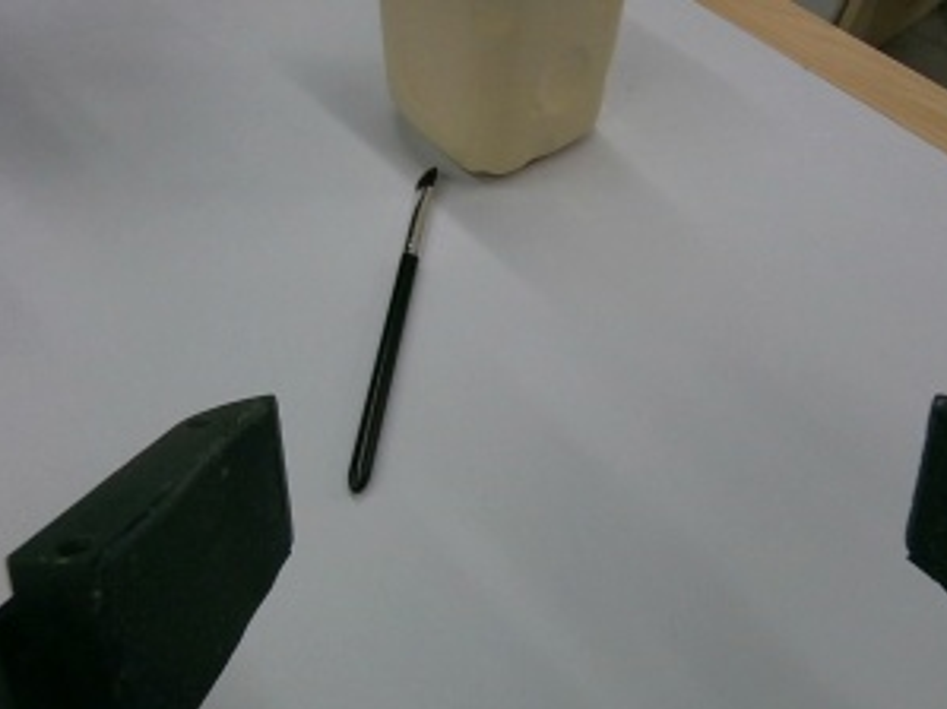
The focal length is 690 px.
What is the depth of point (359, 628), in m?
0.203
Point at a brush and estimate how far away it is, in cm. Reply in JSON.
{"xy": [391, 340], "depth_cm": 25.6}
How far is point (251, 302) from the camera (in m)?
0.263
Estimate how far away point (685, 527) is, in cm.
23.1
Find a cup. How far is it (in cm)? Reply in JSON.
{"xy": [502, 80], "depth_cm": 26.4}
